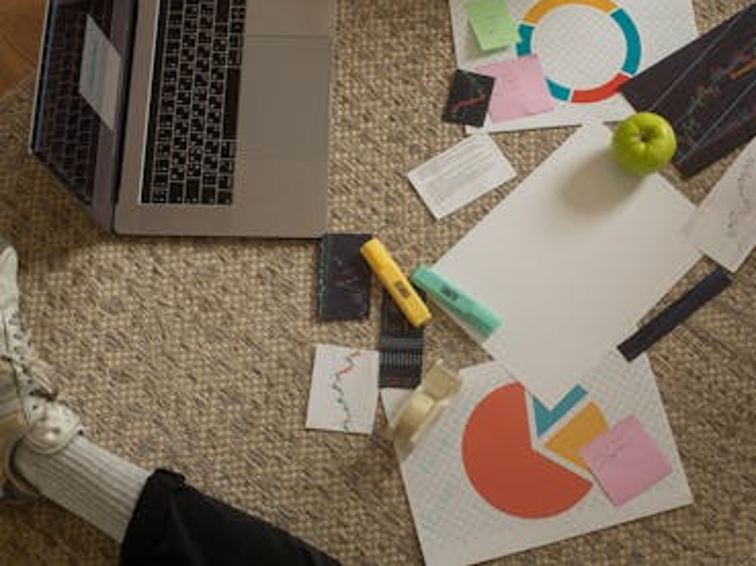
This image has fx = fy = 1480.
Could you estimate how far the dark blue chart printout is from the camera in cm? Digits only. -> 178
